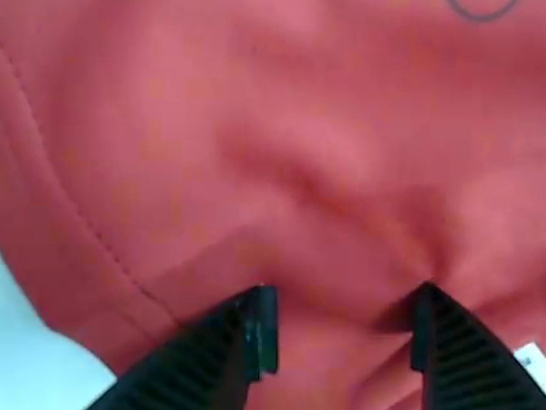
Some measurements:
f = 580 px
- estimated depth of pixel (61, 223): 0.12 m.
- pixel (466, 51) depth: 0.11 m.
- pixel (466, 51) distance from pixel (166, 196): 0.07 m.
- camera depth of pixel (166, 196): 0.12 m.
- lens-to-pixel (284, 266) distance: 0.12 m.
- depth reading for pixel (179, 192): 0.12 m.
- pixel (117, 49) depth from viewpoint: 0.11 m.
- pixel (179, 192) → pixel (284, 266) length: 0.03 m.
